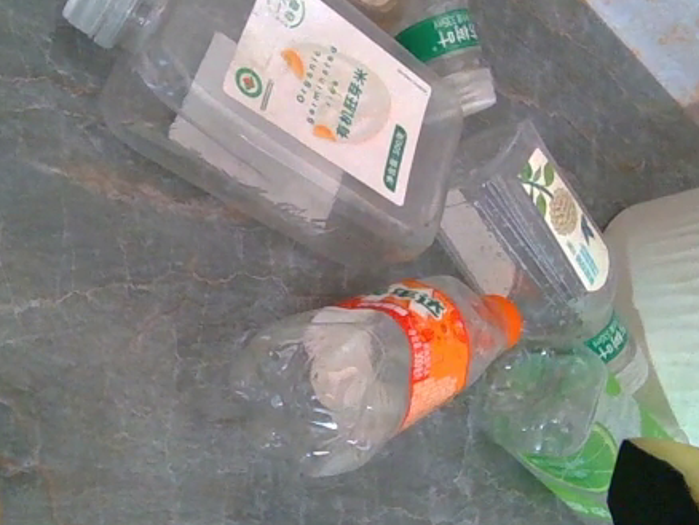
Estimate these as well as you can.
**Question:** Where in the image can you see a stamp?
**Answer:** I can't find the stamp in this picture.

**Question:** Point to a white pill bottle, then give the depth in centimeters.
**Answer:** There isn't a white pill bottle in this view.

**Question:** How far from the surface at column 549, row 356 is the green-labelled bottle at column 570, row 438 in centimeters? Roughly is fine.
**Answer:** I get 4 cm.

**Question:** How far into the scene is the surface at column 391, row 88, counting from the camera in centimeters? Roughly is fine.
**Answer:** Somewhere near 26 cm.

